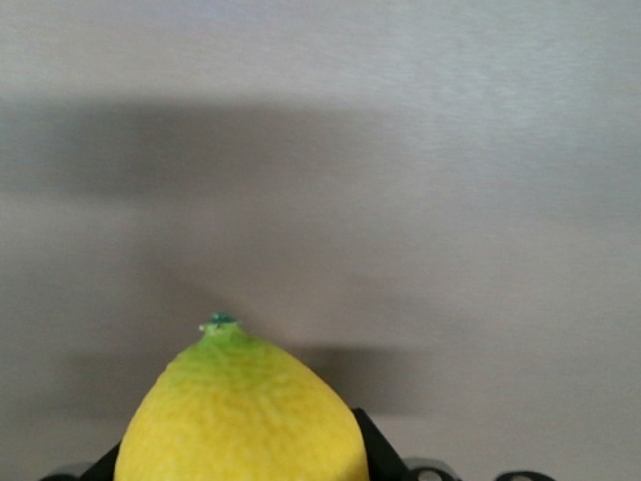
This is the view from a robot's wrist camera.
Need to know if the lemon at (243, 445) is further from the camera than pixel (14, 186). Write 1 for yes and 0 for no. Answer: 0
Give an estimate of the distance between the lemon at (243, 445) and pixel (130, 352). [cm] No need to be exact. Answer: 10
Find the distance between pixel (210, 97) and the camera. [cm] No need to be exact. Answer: 16
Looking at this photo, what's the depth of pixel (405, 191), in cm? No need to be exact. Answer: 17
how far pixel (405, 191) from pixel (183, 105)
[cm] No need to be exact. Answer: 8
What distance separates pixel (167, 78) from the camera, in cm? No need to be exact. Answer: 16
